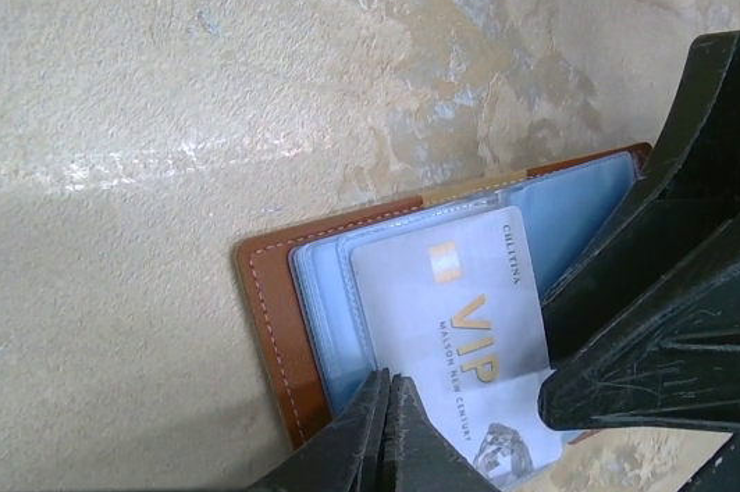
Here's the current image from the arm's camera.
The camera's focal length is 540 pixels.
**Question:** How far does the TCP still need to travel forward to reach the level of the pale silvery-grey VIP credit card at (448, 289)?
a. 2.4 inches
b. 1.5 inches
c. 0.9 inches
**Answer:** c. 0.9 inches

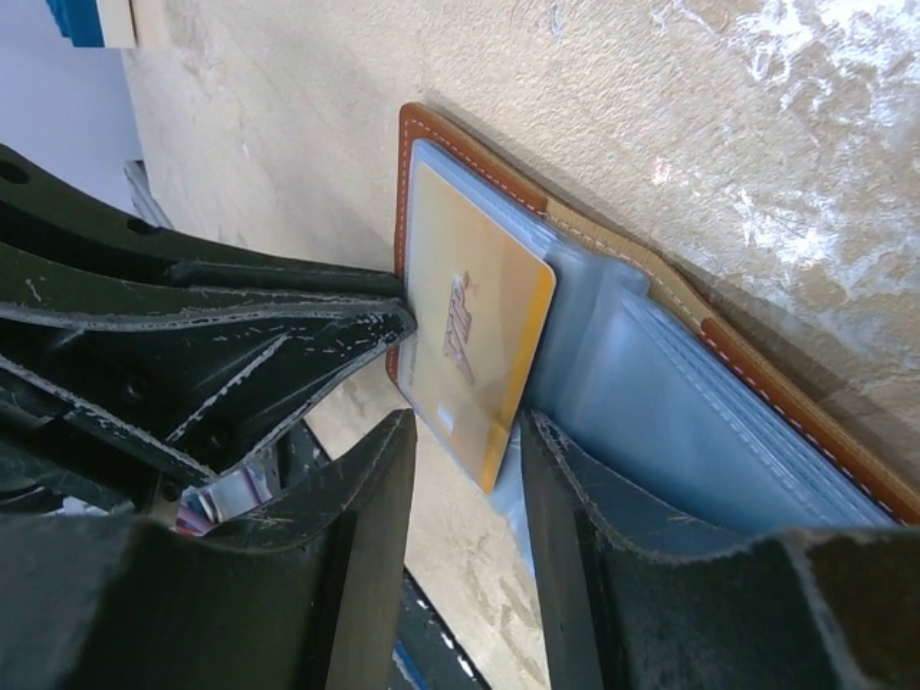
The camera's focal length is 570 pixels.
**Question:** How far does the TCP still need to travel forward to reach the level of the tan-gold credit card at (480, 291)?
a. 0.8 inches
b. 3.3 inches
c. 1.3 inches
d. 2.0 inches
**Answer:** a. 0.8 inches

